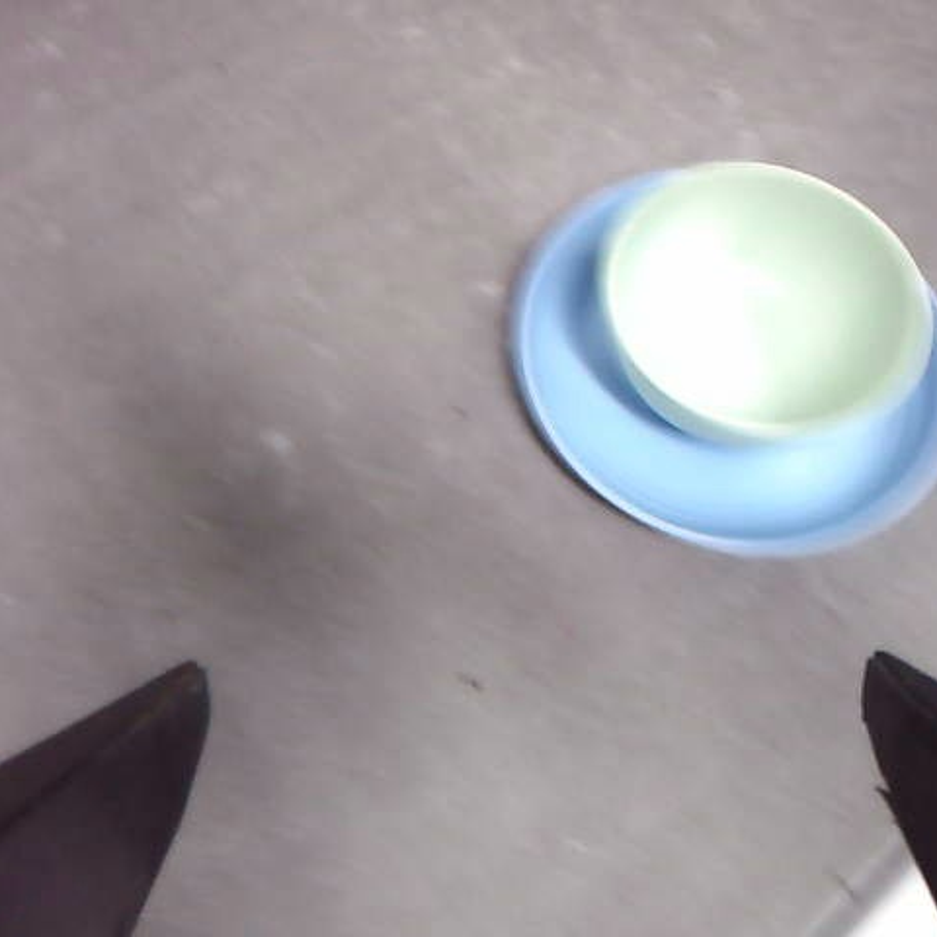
If this photo were rotated 90 degrees clockwise, would the blue plate at <818, 492> end up nearer the bottom or top?
[A] bottom
[B] top
Answer:
[A]
Where should a robot be, left or right of the blue plate at <818, 492>, to push it away from the side edge of the picture it's nearest?
[A] left
[B] right
Answer:
[B]
